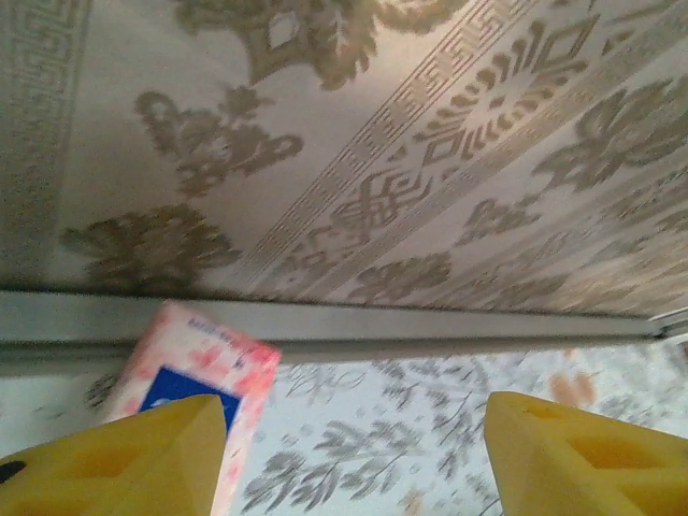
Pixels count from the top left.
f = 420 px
How far away from the viewer does the small pink-white packet sit?
Answer:
Approximately 0.158 metres.
Which of point column 37, row 306 or point column 390, row 482 is the shorter distance from the camera?
Answer:
I'd say point column 37, row 306.
